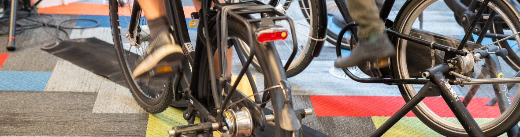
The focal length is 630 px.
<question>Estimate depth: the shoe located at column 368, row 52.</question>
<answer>8 ft</answer>
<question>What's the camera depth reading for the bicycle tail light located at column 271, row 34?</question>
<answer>7 ft</answer>
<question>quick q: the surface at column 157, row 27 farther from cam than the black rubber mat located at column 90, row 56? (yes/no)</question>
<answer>no</answer>
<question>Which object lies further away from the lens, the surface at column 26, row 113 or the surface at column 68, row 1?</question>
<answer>the surface at column 68, row 1</answer>
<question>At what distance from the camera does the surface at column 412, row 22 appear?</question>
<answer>9 ft</answer>
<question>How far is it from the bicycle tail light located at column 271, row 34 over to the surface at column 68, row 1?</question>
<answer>12 ft</answer>
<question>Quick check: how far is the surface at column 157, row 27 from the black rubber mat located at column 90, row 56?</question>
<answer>4 ft</answer>
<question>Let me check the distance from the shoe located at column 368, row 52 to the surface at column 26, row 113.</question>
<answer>6 ft</answer>
